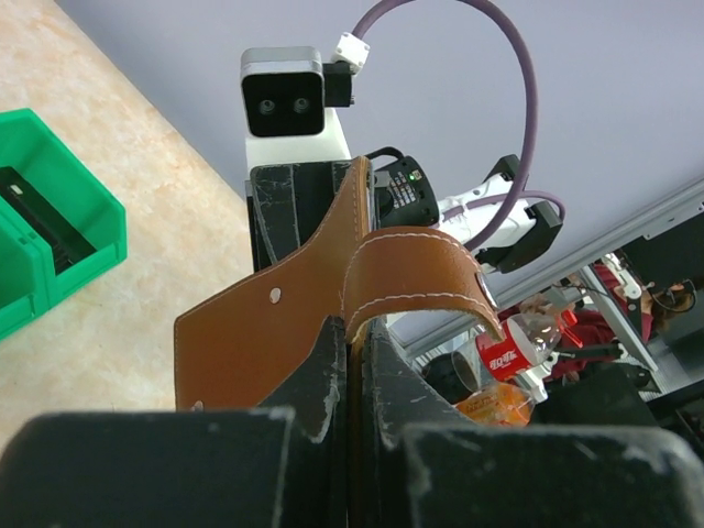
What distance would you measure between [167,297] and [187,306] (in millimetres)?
29

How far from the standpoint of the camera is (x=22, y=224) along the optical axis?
1.400 ft

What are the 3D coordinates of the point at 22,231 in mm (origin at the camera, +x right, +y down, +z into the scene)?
(-295, -29, 423)

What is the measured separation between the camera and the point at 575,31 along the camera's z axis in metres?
0.714

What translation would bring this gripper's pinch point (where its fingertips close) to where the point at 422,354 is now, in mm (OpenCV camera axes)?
(154, 179, 889)

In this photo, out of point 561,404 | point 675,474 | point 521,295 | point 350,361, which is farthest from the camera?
point 561,404

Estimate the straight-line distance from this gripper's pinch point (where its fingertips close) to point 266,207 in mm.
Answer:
115

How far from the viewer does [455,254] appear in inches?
5.17

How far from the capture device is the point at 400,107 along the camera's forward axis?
2.648ft

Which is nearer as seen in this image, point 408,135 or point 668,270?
point 408,135

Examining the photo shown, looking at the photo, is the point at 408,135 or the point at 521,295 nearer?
the point at 408,135

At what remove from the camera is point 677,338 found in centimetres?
466.4

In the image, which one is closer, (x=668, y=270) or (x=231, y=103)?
(x=231, y=103)

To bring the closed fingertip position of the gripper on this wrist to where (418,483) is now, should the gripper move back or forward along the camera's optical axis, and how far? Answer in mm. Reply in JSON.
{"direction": "back", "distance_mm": 117}

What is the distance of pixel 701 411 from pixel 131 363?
202.18 inches

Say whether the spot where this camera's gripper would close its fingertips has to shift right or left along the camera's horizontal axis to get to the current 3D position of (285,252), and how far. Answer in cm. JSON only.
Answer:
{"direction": "left", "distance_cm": 3.5}

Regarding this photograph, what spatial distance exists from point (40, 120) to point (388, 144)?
521mm

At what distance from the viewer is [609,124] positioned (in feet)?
2.517

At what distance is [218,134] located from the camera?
2.879 feet

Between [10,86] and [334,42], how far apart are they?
1.517 feet

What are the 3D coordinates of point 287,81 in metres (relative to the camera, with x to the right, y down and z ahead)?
(-0.033, -0.094, 0.244)

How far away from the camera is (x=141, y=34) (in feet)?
2.683

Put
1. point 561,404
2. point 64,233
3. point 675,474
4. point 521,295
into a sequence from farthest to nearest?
1. point 561,404
2. point 521,295
3. point 64,233
4. point 675,474

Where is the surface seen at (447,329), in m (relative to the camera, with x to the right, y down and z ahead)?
(0.202, 0.139, 1.006)

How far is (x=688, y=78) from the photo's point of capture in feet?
2.363

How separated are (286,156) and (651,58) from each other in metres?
0.711

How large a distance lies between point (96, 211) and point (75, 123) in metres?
0.208
